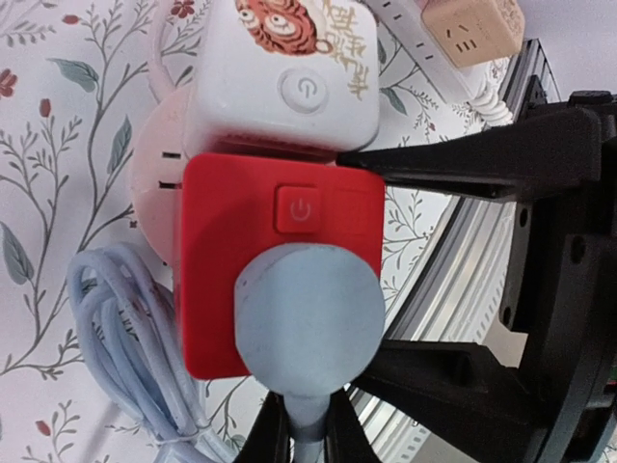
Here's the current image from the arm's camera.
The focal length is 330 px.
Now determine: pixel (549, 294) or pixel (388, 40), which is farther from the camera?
pixel (388, 40)
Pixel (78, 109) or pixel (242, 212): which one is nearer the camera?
pixel (242, 212)
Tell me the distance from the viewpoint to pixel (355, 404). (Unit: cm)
23.7 cm
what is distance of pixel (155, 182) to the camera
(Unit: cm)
12.7 cm
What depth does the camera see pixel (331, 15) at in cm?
9.3 cm
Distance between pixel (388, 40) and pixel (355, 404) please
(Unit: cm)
29.1 cm
